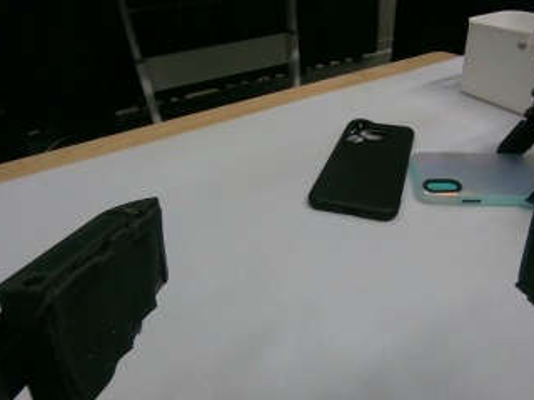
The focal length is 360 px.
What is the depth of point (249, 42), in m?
1.763
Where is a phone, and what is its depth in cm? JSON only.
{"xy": [489, 177], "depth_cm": 33.1}
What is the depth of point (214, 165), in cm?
37.8
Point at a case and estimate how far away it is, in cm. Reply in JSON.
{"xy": [364, 167], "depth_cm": 34.5}
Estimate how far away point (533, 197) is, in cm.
29.4
